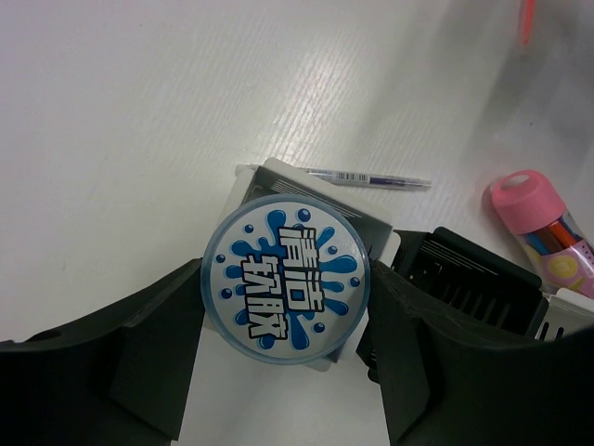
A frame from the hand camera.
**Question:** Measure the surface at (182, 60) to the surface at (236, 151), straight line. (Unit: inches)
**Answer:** My estimate is 3.0 in.

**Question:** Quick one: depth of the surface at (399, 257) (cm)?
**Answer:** The camera is 18.6 cm from the surface at (399, 257).

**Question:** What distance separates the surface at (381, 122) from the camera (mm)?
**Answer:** Estimated at 289 mm.

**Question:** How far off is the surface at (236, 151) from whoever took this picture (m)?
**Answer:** Close to 0.273 m.

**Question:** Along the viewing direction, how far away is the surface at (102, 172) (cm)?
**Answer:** Estimated at 26.0 cm.

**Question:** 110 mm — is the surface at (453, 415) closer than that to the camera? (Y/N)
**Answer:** Y

